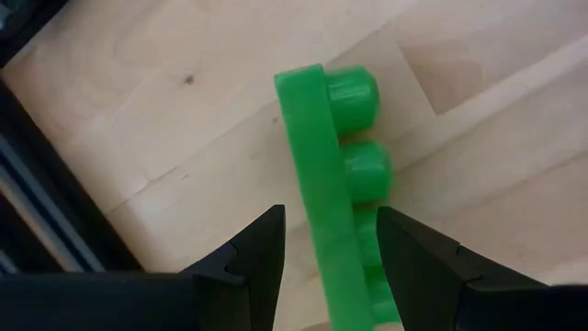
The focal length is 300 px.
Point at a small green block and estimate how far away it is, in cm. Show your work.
Position in the image: (329, 100)
Edge pixels: (305, 206), (388, 187)
Span in the image = √((388 − 305)² + (206 − 187)²) = 85 px
Actual span ≈ 3.6 cm
Depth = focal length × actual span / span in the image = 300 × 3.6 / 85 = 12.7 cm
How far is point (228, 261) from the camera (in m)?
0.065
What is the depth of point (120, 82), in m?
0.163
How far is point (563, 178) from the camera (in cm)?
13.7
